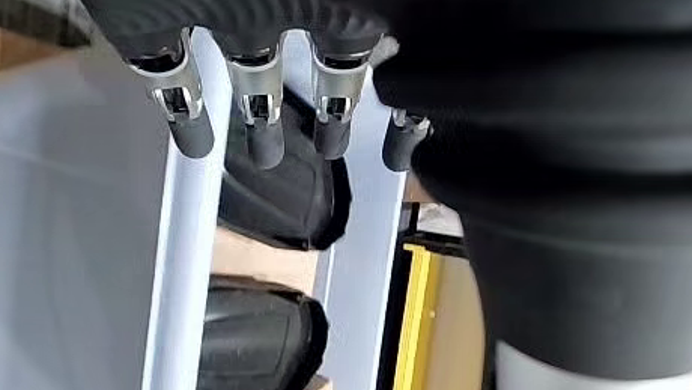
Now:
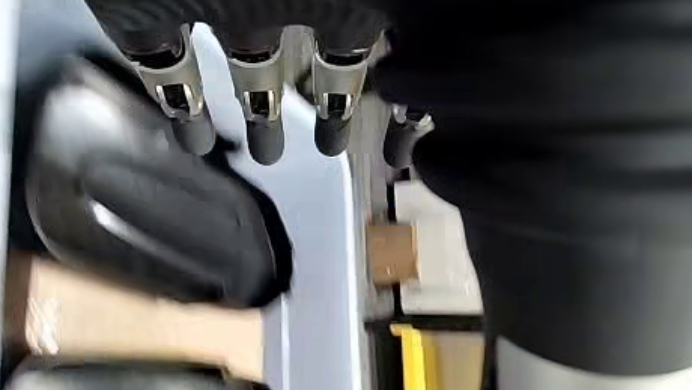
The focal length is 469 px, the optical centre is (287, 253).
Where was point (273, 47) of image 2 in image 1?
on the gripper
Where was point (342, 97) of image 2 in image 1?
on the gripper
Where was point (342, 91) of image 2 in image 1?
on the gripper
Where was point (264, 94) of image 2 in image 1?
on the gripper
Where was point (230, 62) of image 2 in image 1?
on the gripper
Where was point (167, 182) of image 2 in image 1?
hidden
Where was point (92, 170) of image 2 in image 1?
hidden
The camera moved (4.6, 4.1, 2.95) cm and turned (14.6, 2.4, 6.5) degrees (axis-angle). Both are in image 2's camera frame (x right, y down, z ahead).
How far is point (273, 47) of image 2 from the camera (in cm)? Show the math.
Same point in image 1: it moves with the camera, so can't triangulate
Depth: about 13.1 cm
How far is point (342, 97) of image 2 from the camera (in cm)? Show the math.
Same point in image 1: it moves with the camera, so can't triangulate
Depth: about 14.8 cm
